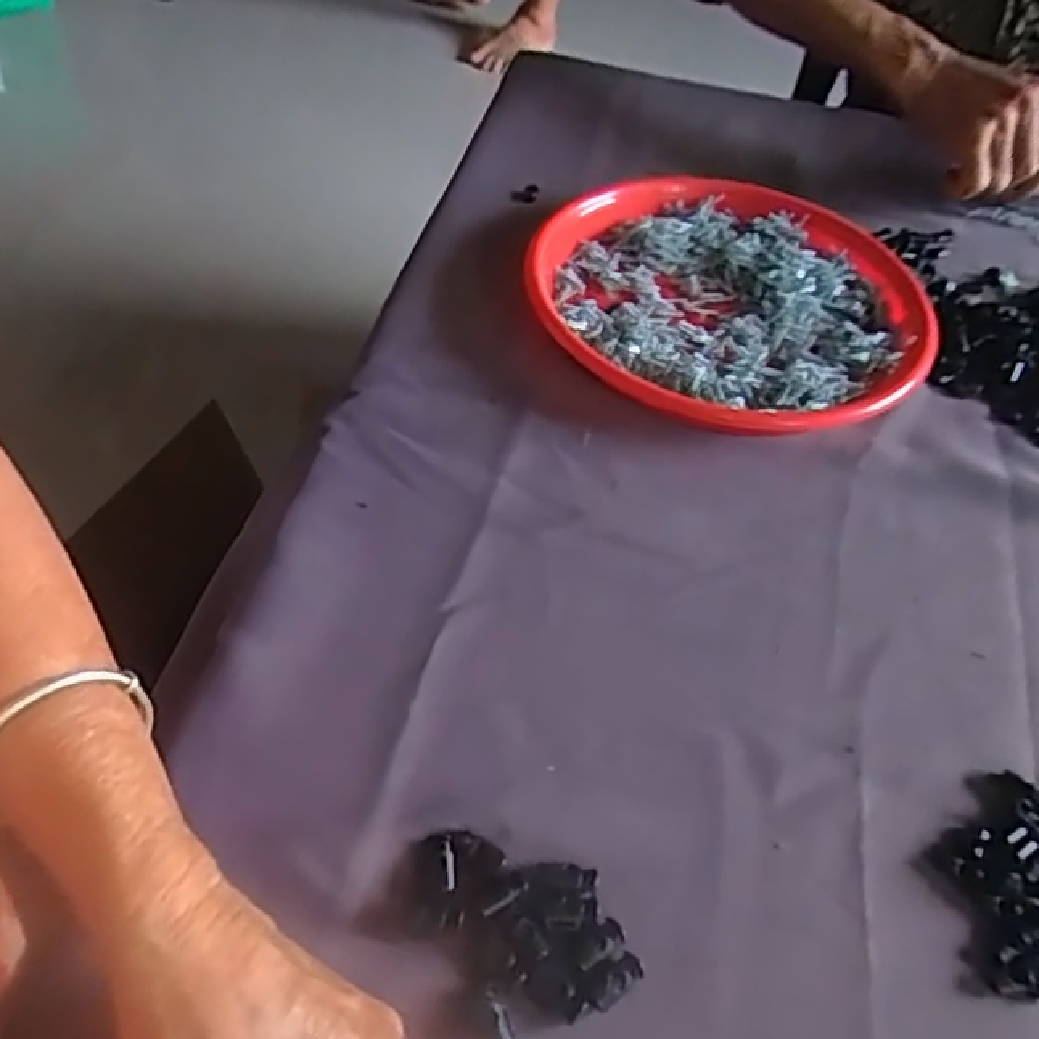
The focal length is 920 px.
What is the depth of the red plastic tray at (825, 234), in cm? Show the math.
Edge pixels: (530, 239), (928, 371)
True span ~ 25.8 cm
Span in the image = sqrt((928 - 530)**2 + (371 - 239)**2) = 419 px
Depth = focal length * true span / span in the image = 920 * 25.8 / 419 = 56.6 cm
